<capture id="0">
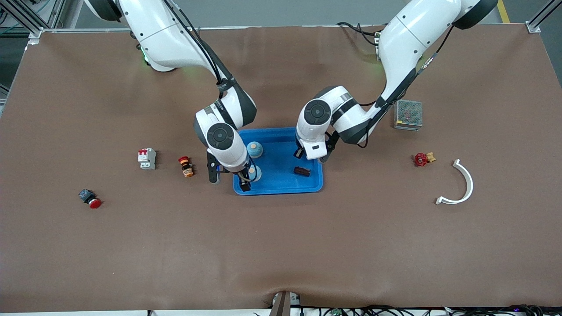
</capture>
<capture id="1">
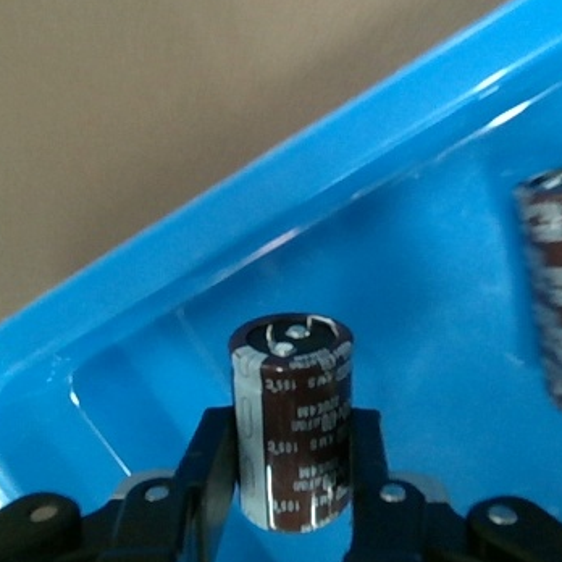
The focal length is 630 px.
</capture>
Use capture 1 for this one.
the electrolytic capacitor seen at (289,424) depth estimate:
13.6 cm
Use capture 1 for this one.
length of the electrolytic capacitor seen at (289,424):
5.0 cm
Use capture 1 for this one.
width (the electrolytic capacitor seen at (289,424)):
2.7 cm
